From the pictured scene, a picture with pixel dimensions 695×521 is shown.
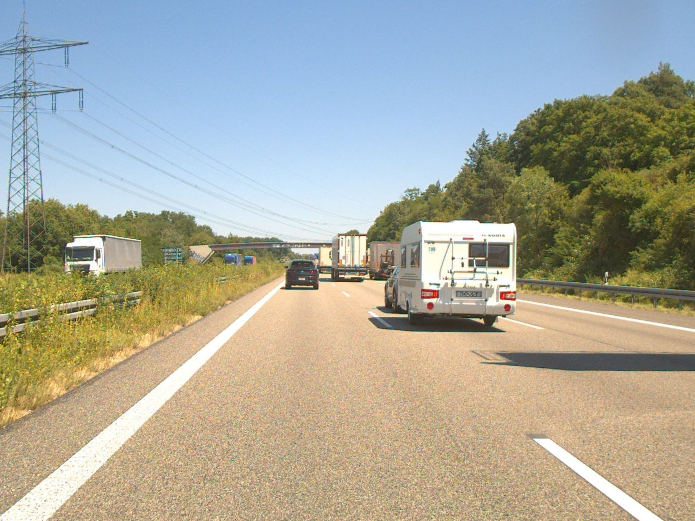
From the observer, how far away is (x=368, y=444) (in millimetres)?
6450

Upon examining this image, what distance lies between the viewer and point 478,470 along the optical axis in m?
5.60

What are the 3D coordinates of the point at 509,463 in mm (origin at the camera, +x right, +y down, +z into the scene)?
(1268, 1514, 5944)

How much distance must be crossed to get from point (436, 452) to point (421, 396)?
2589 mm

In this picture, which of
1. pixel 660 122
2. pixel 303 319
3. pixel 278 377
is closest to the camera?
pixel 278 377

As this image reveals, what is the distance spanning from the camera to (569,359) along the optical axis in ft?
41.0

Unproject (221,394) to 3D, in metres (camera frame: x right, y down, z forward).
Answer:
(-1.49, 1.51, 8.83)

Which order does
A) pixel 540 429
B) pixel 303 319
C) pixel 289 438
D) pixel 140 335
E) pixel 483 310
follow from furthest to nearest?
pixel 303 319 → pixel 483 310 → pixel 140 335 → pixel 540 429 → pixel 289 438

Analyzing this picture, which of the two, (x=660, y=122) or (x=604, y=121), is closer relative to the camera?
(x=660, y=122)

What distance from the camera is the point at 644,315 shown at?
24.3 metres

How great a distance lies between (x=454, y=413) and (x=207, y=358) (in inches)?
209

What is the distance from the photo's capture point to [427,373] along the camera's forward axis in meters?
10.7

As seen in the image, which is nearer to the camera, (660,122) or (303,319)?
(303,319)

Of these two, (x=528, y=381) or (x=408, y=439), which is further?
(x=528, y=381)

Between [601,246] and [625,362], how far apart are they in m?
34.6

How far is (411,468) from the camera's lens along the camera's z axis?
18.7ft

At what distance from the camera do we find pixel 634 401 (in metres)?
8.64

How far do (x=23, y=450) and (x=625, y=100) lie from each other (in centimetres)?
6868

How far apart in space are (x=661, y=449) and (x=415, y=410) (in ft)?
8.20

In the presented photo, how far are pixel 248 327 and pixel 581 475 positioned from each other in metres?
13.0

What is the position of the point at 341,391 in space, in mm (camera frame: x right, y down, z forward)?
(-73, 1495, 8991)

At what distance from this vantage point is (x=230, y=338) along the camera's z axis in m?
15.2

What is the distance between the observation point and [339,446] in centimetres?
645
